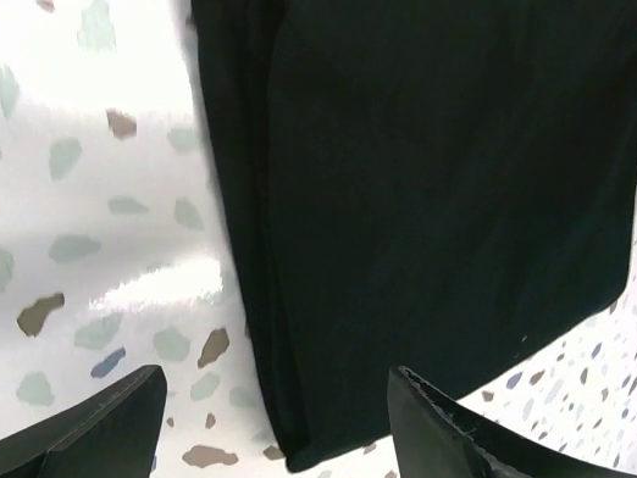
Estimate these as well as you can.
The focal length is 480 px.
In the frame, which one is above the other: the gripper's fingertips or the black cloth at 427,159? the black cloth at 427,159
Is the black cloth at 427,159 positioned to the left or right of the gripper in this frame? right
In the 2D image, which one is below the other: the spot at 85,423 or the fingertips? the spot at 85,423
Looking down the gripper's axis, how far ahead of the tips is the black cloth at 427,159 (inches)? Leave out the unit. 4.8
